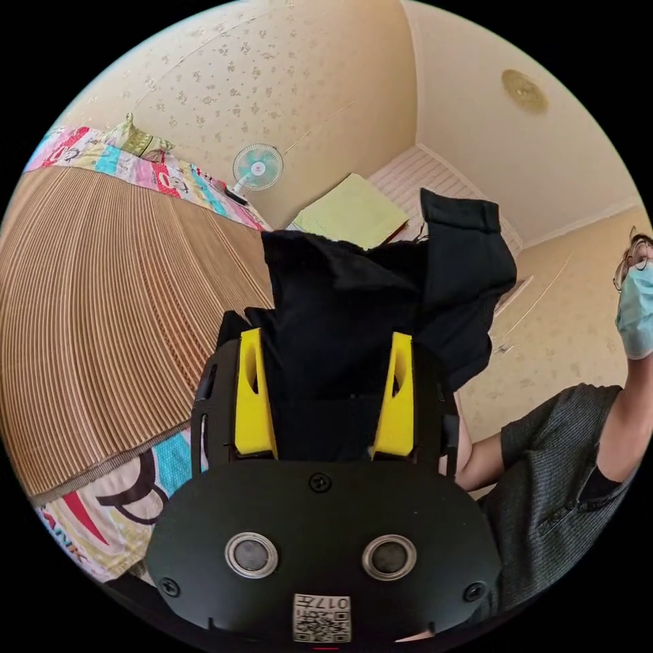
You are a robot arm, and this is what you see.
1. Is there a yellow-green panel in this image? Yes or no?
Yes
